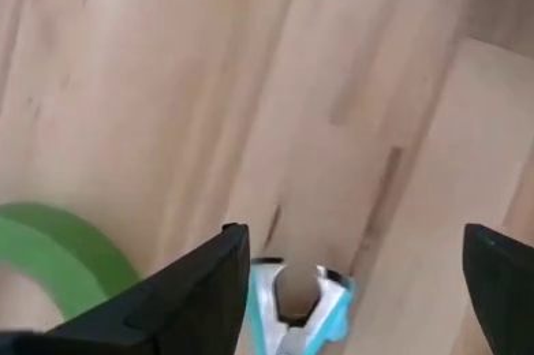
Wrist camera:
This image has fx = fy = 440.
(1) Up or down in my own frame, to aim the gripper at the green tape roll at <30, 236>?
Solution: down
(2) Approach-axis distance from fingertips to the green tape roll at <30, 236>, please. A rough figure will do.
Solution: 6 cm
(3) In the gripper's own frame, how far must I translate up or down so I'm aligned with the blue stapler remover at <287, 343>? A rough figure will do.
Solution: 8 cm down
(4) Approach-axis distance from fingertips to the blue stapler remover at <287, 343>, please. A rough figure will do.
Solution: 5 cm
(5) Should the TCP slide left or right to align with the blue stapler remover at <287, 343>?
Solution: left
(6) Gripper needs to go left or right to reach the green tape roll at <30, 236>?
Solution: left
